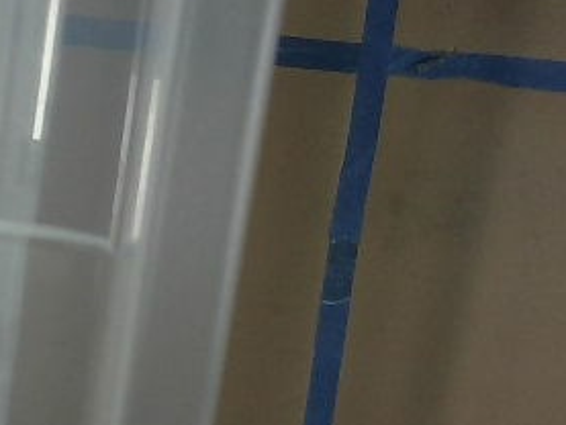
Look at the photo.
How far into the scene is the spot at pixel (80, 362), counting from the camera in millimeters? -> The spot at pixel (80, 362) lies at roughly 328 mm from the camera.
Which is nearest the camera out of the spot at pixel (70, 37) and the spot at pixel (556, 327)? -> In the depth comparison of the spot at pixel (70, 37) and the spot at pixel (556, 327), the closer one is the spot at pixel (70, 37).
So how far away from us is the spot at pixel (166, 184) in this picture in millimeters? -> The spot at pixel (166, 184) has a depth from the camera of 317 mm.
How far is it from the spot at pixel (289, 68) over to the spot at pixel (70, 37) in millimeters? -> As the crow flies, the spot at pixel (289, 68) to the spot at pixel (70, 37) is 72 mm.
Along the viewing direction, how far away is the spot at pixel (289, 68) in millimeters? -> The range from the camera to the spot at pixel (289, 68) is 313 mm.
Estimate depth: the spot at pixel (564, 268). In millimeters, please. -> From the look of it, the spot at pixel (564, 268) is 341 mm from the camera.
